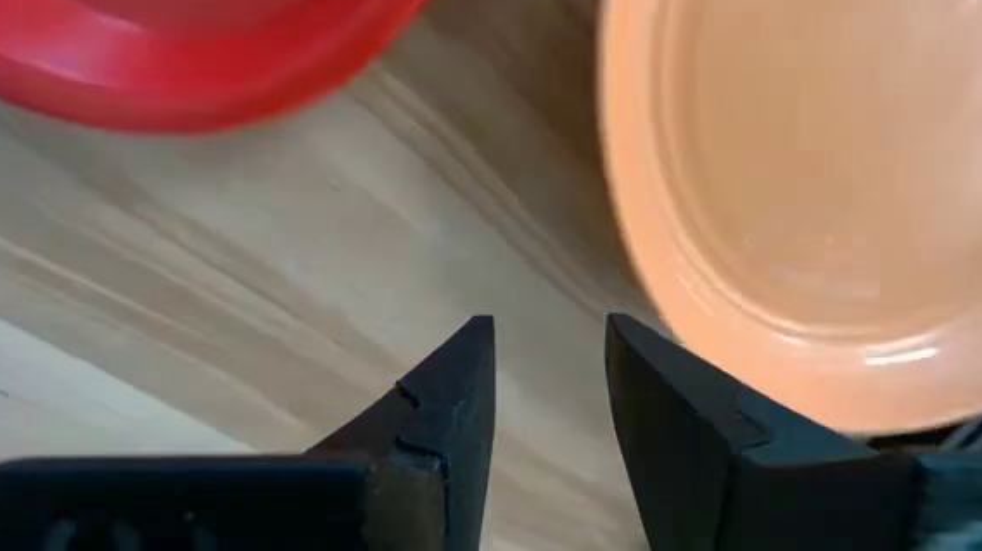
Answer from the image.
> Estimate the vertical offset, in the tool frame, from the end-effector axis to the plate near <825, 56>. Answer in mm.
up 49 mm
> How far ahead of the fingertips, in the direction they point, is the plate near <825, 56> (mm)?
93 mm
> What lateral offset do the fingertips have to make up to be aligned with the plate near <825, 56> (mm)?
right 95 mm
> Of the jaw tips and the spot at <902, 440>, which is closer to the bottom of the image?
the spot at <902, 440>
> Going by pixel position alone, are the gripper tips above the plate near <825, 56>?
no
